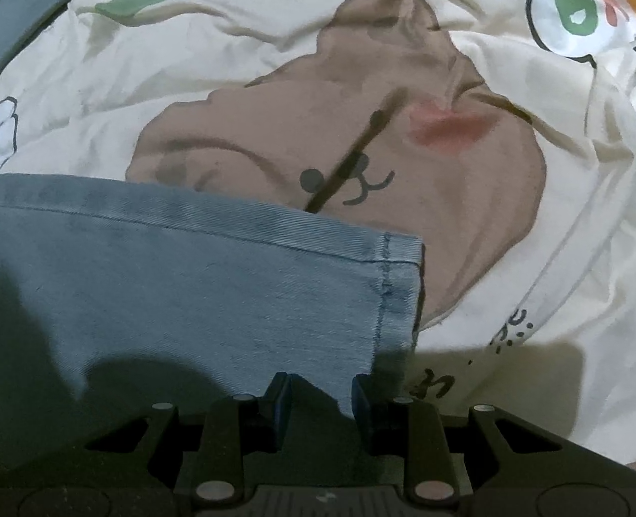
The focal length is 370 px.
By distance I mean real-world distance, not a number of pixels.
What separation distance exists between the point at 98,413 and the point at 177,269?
101 millimetres

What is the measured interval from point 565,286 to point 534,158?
65mm

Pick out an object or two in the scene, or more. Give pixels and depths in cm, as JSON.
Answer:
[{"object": "cartoon-print sheet", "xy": [558, 266], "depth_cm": 14.0}, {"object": "leg hem", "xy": [397, 286], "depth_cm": 16.0}]

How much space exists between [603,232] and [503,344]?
7.2cm

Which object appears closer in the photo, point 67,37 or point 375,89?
point 375,89

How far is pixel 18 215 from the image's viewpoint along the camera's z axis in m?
0.202

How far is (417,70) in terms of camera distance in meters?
0.175

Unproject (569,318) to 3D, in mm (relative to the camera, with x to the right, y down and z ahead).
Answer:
(120, 26, 148)

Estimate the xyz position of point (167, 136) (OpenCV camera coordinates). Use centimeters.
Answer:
(-8.3, -6.9, 18.8)

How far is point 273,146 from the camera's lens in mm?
174

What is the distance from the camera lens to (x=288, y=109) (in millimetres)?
176

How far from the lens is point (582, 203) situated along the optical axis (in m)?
0.148

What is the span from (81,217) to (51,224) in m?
0.029

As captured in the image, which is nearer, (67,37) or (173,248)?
(173,248)

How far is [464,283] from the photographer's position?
160mm

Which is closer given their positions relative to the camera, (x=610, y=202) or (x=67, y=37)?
(x=610, y=202)

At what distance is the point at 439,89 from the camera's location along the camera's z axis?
0.171 meters

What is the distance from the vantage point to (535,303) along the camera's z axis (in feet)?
0.479
